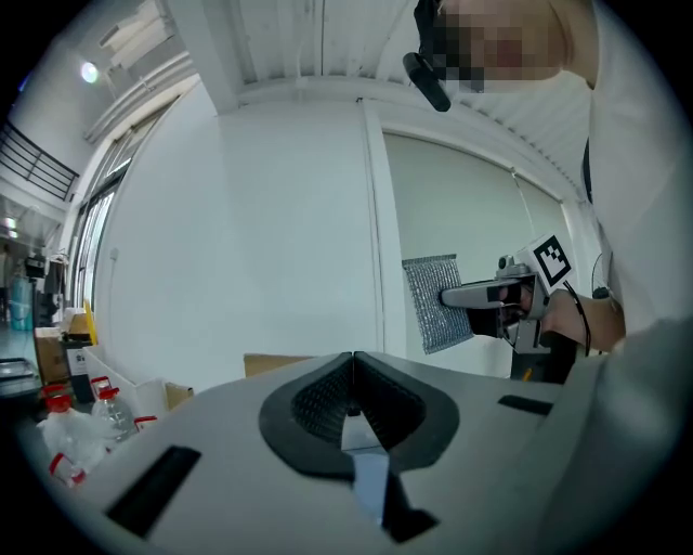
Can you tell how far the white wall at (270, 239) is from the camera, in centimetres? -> 68.7 centimetres
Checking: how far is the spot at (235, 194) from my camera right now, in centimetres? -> 69.3 centimetres
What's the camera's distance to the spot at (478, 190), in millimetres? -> 1097 millimetres
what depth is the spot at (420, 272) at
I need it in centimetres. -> 21.5 centimetres
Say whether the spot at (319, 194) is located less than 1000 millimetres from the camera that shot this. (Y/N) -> Y
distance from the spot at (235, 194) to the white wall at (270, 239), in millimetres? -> 341 millimetres
